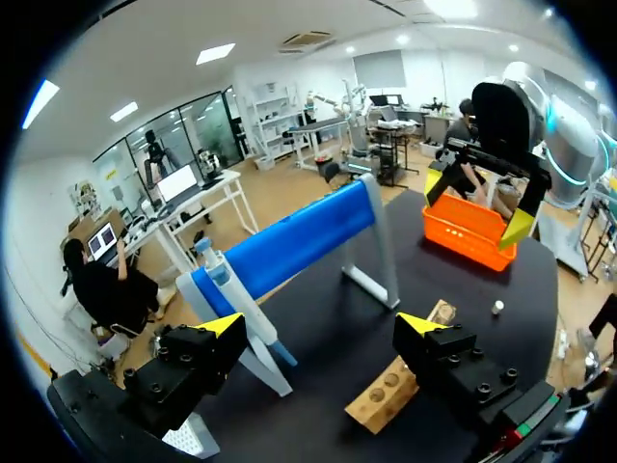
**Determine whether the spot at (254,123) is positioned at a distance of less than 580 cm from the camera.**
yes

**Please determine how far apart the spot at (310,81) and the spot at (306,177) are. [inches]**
approx 126.2 in

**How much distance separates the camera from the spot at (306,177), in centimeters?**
314.4 cm or so.

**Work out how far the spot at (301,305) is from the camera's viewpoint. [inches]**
About 18.1 in.

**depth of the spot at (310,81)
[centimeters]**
Roughly 405.4 cm from the viewpoint.

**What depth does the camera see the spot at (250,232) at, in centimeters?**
220.4 cm.

